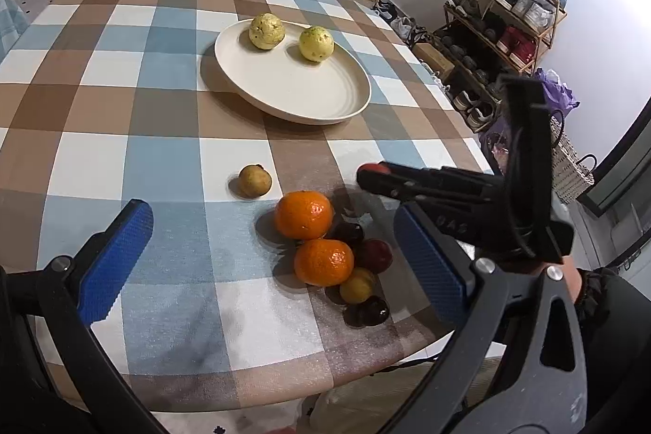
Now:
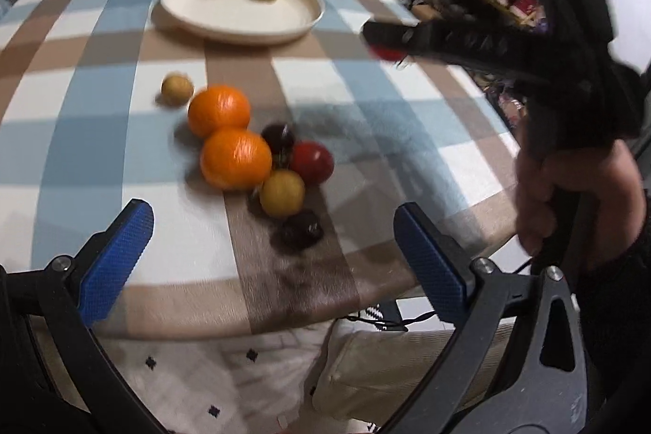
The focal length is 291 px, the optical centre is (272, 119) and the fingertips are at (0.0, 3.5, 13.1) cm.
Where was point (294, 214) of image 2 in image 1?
[365, 300]
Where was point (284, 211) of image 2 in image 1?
[360, 299]
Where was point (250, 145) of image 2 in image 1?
[343, 255]
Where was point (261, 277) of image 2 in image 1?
[340, 348]
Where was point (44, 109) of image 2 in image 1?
[101, 189]
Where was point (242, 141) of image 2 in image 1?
[338, 253]
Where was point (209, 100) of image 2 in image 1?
[301, 208]
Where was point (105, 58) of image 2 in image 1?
[160, 126]
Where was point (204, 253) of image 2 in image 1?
[297, 336]
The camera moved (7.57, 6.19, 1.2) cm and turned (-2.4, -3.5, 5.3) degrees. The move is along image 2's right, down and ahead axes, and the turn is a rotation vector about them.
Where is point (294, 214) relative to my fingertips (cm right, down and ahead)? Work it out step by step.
Match in image 1: (365, 300)
Lens distortion: too large to triangulate
Depth ≈ 15.7 cm
Right of the camera ≈ 1.2 cm
Down from the camera ≈ 5.3 cm
Offset = (right, down, depth) − fingertips = (1.2, 5.3, 15.7) − (0.0, 3.5, 13.1) = (1.2, 1.8, 2.6) cm
Between the fingers? no
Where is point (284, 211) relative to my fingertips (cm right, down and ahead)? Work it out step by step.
Match in image 1: (360, 299)
Lens distortion: too large to triangulate
Depth ≈ 15.6 cm
Right of the camera ≈ 0.7 cm
Down from the camera ≈ 5.1 cm
Offset = (right, down, depth) − fingertips = (0.7, 5.1, 15.6) − (0.0, 3.5, 13.1) = (0.7, 1.6, 2.5) cm
Between the fingers? no
